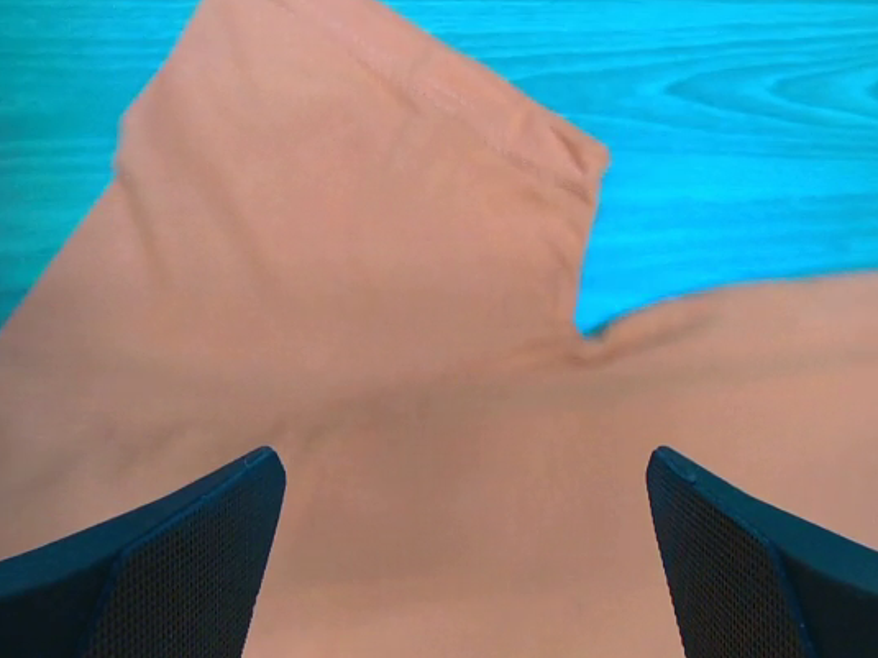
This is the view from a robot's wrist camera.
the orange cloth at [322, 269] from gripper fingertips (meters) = 0.118
